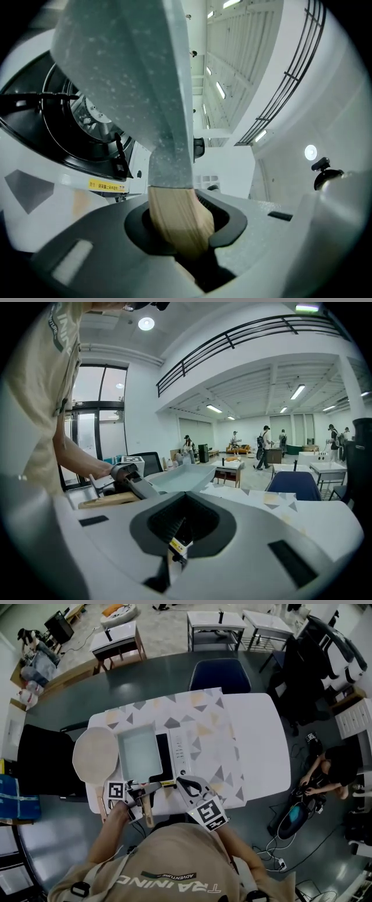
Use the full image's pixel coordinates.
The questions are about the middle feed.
Camera-to-point at (x=255, y=502) range?

Looks like 0.31m.

Checking: how far is the point at (x=146, y=451) from my camera right now?

Around 3.11m.

depth from camera for the point at (x=129, y=451)

Approximately 2.72m.

Can you measure the point at (x=146, y=451) to the point at (x=255, y=502)?

It comes to 3.33m.

